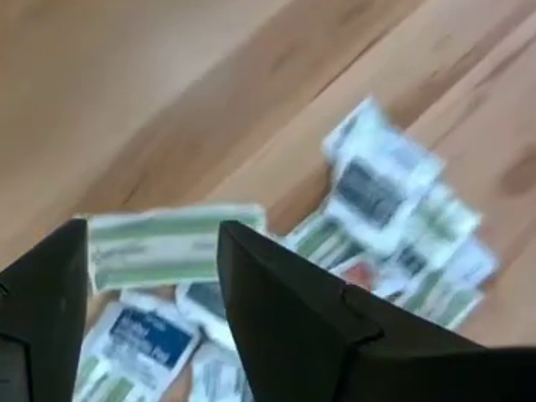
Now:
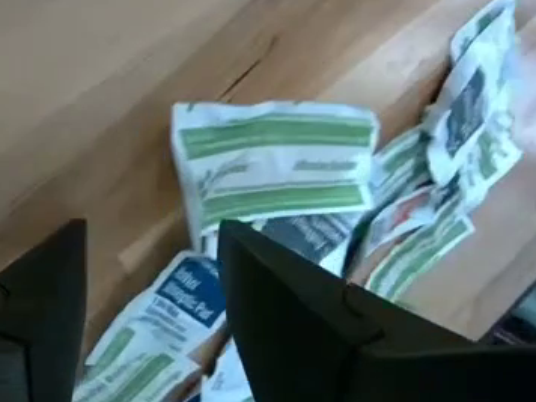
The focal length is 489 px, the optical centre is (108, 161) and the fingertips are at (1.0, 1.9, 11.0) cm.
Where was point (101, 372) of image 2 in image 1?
[82, 387]
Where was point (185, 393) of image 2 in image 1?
out of view
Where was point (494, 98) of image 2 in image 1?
[406, 178]
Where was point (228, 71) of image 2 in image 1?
[118, 194]
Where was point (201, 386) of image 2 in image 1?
out of view
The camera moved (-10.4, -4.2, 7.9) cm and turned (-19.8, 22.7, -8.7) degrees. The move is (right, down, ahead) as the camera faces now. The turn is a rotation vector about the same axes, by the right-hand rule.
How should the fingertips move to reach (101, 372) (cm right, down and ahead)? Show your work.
Same point in image 1: (82, 387)
Lens distortion: small
Without the rotation = (82, 387) rotated by (19.8, -22.7, 8.7) degrees = (-140, 195)
Parallax in x = -140 - 101 = -241 px
Pixels from centre = -140 - 108 = -248 px
Depth = (focal length * move right - pixels from centre * move ahead) / parallax = (489 * (-10.4) - (-248) * 7.9) / (-241) = (-5085.6 - (-1959.2)) / (-241) = -3126.4 / (-241) = 13.0 cm
Right of the camera = (x - centre x) * depth / focal length = (101 - 108) * 13.0 / 489 = -0.2 cm
Down from the camera = (y - centre y) * depth / focal length = (372 - 161) * 13.0 / 489 = 5.6 cm
Offset = (right, down, depth) - fingertips = (-0.2, 5.6, 13.0) - (1.0, 1.9, 11.0) = (-1.2, 3.7, 2.0) cm
If I closed now, would that point be between the fingertips? no
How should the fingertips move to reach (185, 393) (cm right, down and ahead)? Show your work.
Same point in image 1: out of view, so can't triangulate
Depth ~ 16.2 cm
Right of the camera = (x - centre x) * depth / focal length = (185 - 108) * 16.2 / 489 = 2.6 cm
Down from the camera = (y - centre y) * depth / focal length = (393 - 161) * 16.2 / 489 = 7.7 cm
Offset = (right, down, depth) - fingertips = (2.6, 7.7, 16.2) - (1.0, 1.9, 11.0) = (1.6, 5.8, 5.2) cm
If I closed now, would that point be between the fingertips? no
